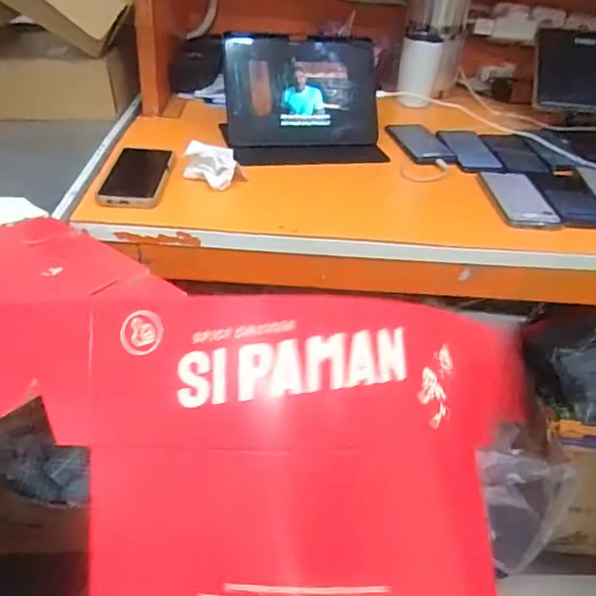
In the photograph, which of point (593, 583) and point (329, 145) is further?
point (593, 583)

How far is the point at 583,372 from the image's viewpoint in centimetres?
116.3

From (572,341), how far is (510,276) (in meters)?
0.539

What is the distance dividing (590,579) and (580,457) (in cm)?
45.6

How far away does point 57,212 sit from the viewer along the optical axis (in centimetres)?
70.0

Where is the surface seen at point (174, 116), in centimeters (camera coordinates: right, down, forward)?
(-21.6, -31.8, 99.8)

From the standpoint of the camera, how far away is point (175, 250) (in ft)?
2.293

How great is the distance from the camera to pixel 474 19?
1.217m

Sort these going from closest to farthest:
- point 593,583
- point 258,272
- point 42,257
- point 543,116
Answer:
point 42,257
point 258,272
point 543,116
point 593,583

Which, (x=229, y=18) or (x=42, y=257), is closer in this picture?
(x=42, y=257)

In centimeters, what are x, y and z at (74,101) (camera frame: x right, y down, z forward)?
(-37.1, -32.5, 94.3)

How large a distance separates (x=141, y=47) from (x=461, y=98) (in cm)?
65.3

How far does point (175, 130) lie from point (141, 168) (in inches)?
5.28

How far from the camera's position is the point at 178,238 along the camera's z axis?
27.46 inches

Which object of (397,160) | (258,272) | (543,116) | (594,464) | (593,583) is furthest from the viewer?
(593,583)

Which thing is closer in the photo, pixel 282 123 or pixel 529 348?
pixel 282 123

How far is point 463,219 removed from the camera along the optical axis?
78.9 cm

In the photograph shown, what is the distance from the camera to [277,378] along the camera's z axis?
0.216 m

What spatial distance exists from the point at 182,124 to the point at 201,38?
0.352m

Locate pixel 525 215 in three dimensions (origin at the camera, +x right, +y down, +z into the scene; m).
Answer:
(0.312, -0.112, 0.778)

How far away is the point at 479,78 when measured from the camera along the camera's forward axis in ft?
4.132

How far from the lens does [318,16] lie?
1.176m

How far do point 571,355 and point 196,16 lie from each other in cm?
107.8
